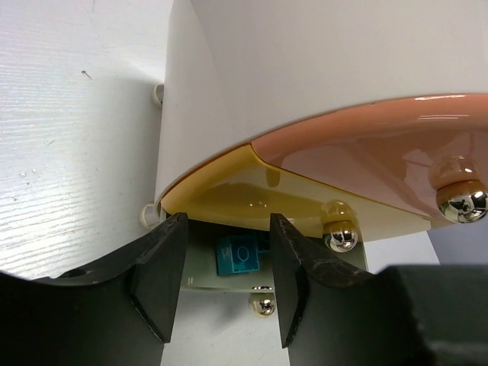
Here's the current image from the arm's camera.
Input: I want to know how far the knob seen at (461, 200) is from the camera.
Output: 14.2 cm.
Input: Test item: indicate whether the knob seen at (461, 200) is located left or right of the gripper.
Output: Right.
